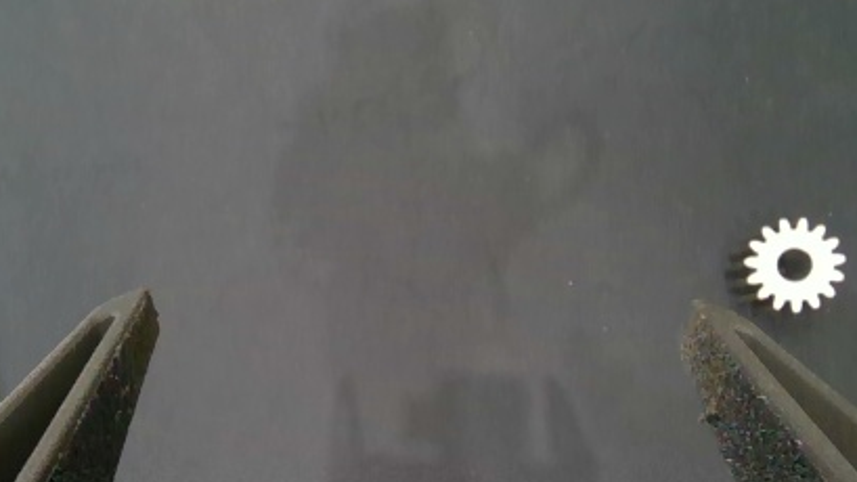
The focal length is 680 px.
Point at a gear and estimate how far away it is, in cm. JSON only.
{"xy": [793, 265], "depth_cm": 31.2}
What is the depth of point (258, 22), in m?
0.370
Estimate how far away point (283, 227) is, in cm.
36.6
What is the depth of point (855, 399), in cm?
32.4
